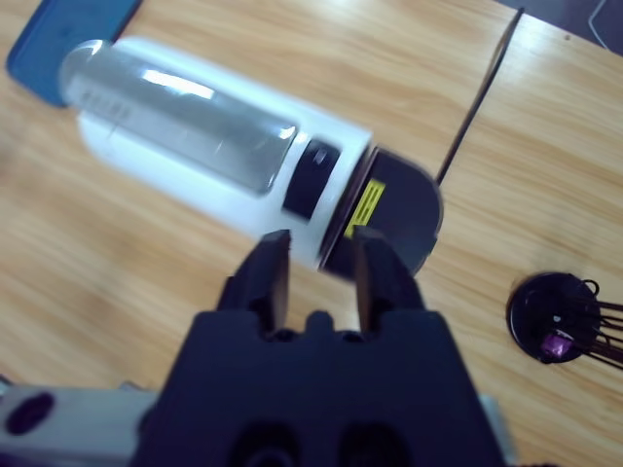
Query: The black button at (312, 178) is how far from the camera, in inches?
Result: ~6.7 in
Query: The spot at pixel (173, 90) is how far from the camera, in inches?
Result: ~7.2 in
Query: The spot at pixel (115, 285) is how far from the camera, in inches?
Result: ~16.3 in
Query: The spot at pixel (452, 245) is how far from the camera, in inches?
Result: ~14.7 in
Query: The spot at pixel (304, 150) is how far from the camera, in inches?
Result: ~6.7 in
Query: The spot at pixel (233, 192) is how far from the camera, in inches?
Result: ~7.1 in
